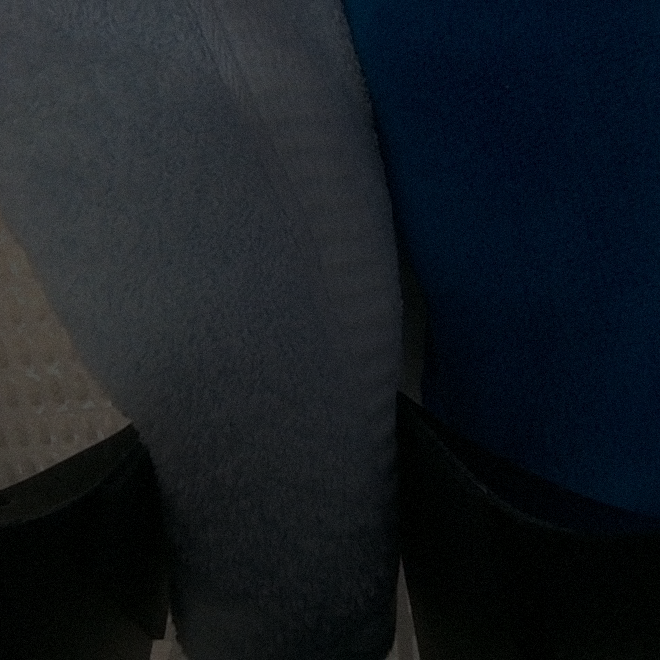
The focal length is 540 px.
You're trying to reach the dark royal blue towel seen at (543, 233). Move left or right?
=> Right.
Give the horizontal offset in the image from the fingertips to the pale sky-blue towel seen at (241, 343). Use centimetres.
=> 0.7 centimeters to the left.
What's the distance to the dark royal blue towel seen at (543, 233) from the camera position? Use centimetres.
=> 11.4 centimeters.
